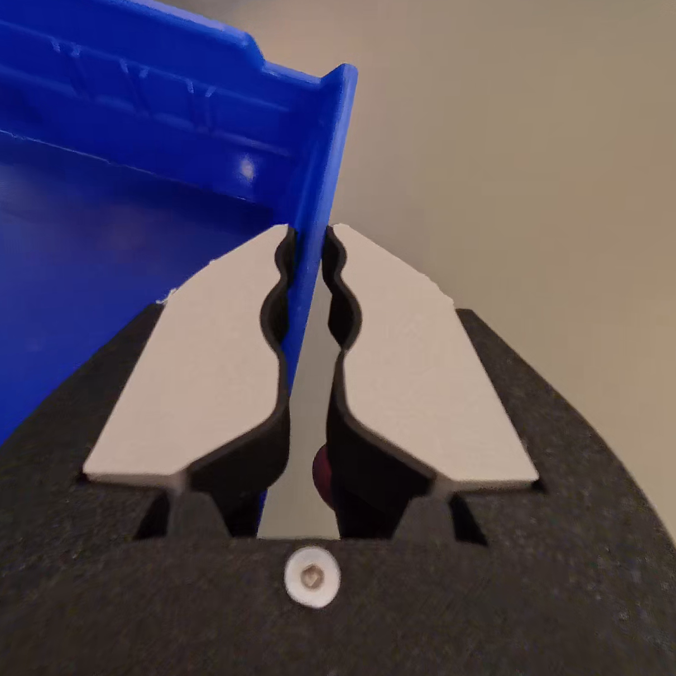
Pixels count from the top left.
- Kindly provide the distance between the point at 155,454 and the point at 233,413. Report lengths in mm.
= 13
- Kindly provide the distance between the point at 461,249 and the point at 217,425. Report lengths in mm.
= 206
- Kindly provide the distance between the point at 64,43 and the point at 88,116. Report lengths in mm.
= 39
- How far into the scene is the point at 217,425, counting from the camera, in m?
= 0.071
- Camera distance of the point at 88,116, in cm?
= 16.7
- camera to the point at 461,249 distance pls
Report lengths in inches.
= 9.7
